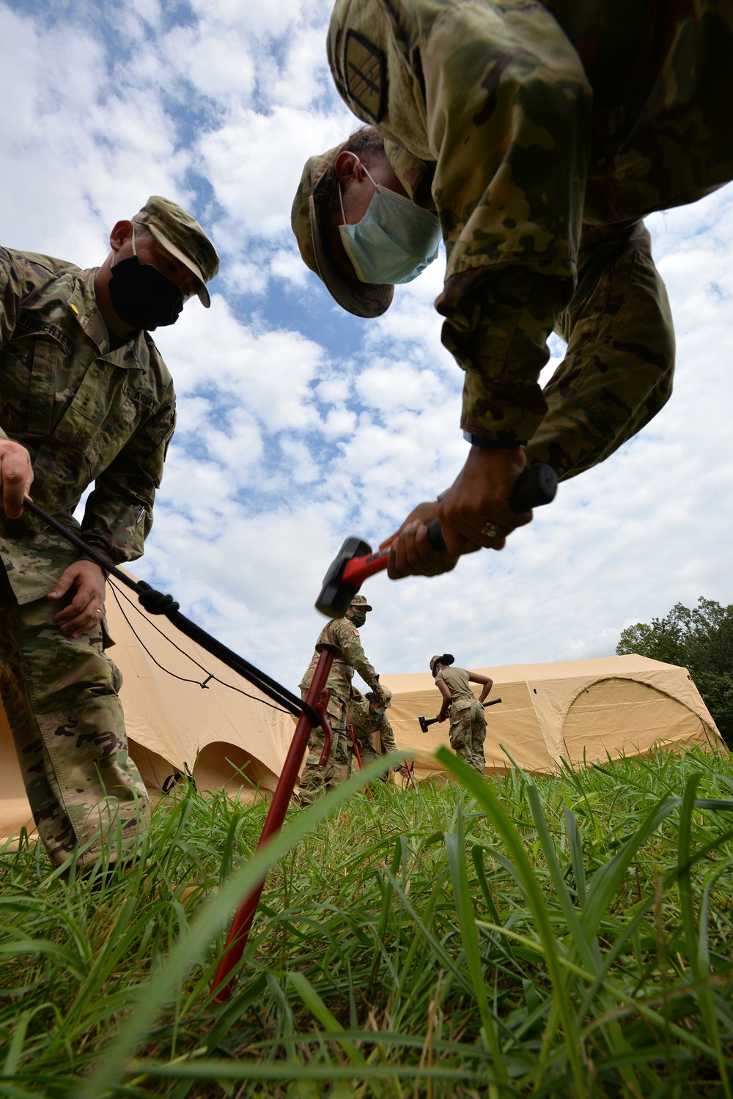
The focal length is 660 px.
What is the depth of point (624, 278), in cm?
120.9
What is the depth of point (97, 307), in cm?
158.6
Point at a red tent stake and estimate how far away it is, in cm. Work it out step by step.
Pixel: (277, 817)
Edges: (215, 1001), (333, 645)
Size in the image = √((333 − 215)² + (1001 − 645)²) = 375 px
Real size ≈ 49.0 cm
Distance = focal length × real size ÷ size in the image = 660 × 49.0 ÷ 375 = 86.2 cm
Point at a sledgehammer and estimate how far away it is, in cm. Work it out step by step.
Pixel: (372, 563)
Edges: (316, 602), (555, 475)
Size in the image = √((555 − 316)² + (602 − 475)²) = 271 px
Real size ≈ 43.6 cm
Distance = focal length × real size ÷ size in the image = 660 × 43.6 ÷ 271 = 106.2 cm
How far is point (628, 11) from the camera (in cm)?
86.5
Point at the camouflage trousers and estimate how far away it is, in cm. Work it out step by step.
Pixel: (608, 354)
Edges: (575, 475), (641, 222)
Size in the image = √((641 − 575)² + (475 − 222)²) = 261 px
Real size ≈ 47.7 cm
Distance = focal length × real size ÷ size in the image = 660 × 47.7 ÷ 261 = 120.6 cm
